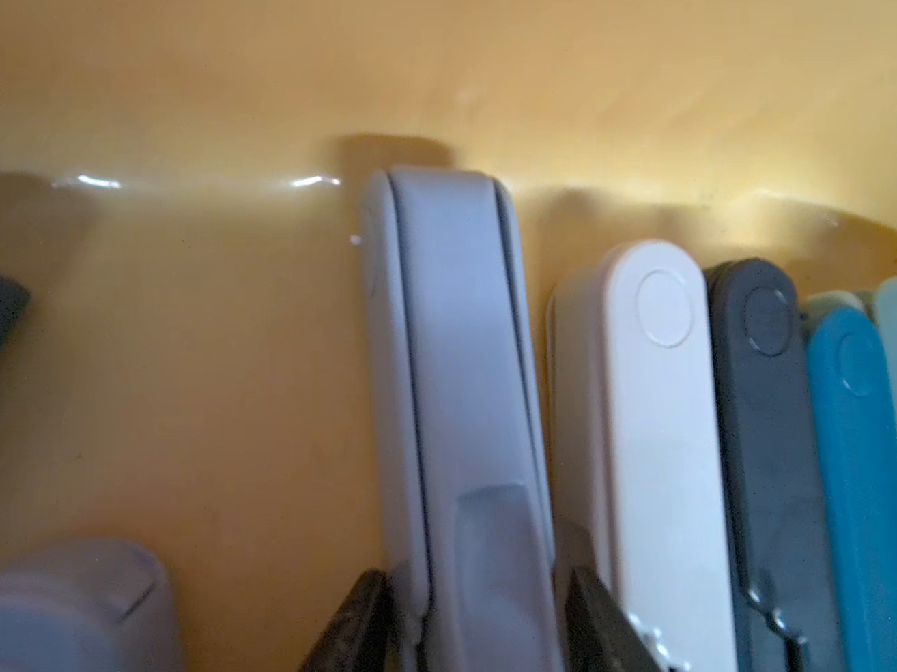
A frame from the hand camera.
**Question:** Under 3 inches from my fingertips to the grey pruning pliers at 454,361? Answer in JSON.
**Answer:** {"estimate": true}

